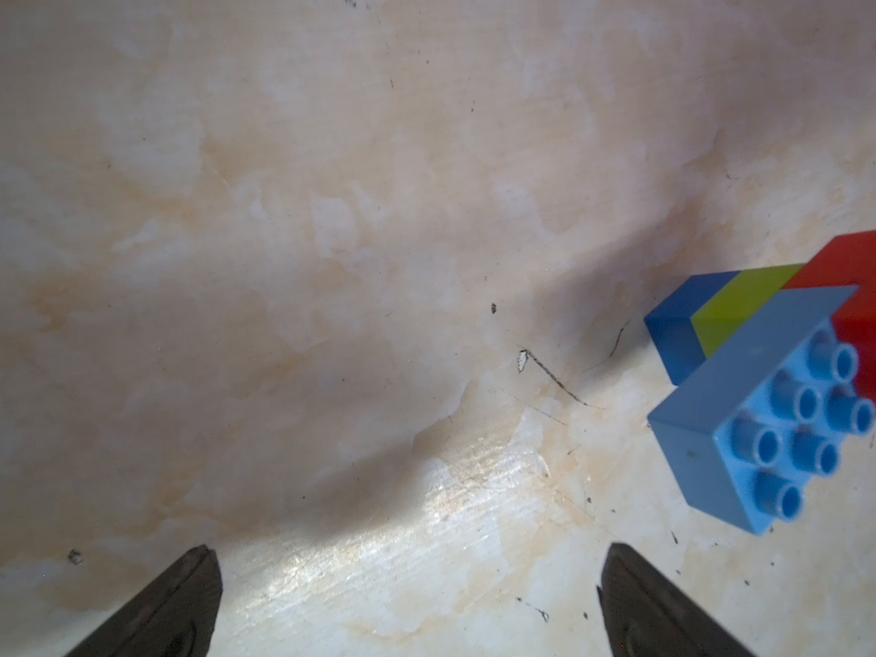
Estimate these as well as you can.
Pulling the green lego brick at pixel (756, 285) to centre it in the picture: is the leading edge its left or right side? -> Left.
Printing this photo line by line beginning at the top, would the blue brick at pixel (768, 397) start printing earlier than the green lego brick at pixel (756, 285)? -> No.
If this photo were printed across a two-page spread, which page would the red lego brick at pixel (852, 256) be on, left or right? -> Right.
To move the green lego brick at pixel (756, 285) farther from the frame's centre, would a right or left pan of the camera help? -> Left.
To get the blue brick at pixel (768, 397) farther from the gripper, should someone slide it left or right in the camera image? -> Right.
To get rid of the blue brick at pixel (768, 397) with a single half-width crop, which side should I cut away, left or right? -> Right.
